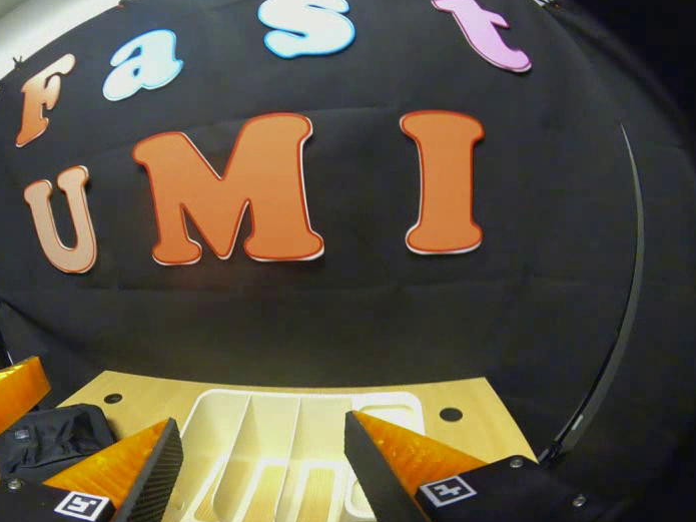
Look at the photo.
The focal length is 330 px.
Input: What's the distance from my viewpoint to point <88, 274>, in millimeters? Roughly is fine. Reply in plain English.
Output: The camera is 573 millimeters from point <88, 274>.
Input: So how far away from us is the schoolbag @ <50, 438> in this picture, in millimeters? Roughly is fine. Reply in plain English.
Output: The schoolbag @ <50, 438> sits about 296 millimeters away.
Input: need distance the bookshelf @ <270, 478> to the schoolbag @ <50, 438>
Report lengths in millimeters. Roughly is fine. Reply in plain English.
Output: Somewhere around 418 millimeters.
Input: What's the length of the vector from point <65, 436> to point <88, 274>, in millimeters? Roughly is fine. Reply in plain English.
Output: Approximately 439 millimeters.
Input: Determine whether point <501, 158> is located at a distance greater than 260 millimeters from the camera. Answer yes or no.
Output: Yes.
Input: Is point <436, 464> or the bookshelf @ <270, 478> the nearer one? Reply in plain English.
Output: Point <436, 464> is closer.
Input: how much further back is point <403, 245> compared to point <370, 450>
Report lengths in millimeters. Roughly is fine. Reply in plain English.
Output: 477 millimeters behind.
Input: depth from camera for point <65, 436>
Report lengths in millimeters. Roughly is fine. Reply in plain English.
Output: About 320 millimeters.
